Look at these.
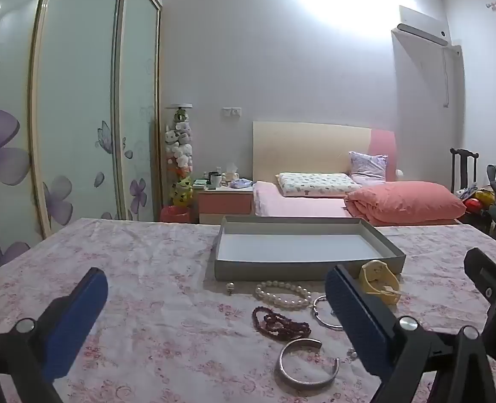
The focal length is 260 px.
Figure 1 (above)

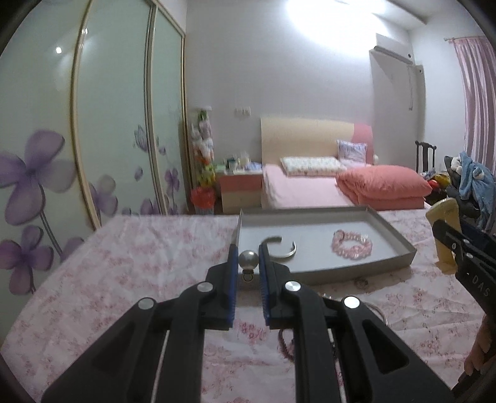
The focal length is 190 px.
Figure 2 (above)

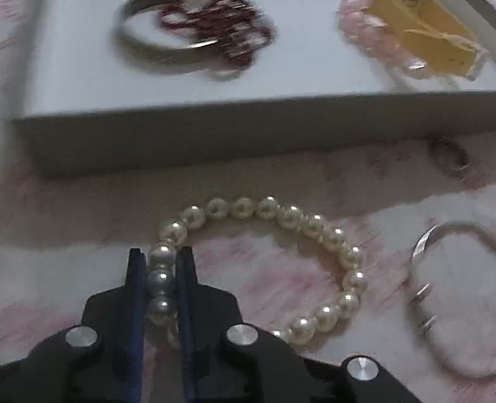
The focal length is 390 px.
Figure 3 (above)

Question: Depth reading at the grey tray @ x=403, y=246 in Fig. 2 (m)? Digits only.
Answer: 0.28

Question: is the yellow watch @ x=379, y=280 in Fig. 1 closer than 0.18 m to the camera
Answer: Nope

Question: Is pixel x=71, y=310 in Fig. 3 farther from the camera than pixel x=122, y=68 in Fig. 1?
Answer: Nope

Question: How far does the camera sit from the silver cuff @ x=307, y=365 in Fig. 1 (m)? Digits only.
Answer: 0.23

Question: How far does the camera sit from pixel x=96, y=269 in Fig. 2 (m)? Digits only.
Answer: 0.27

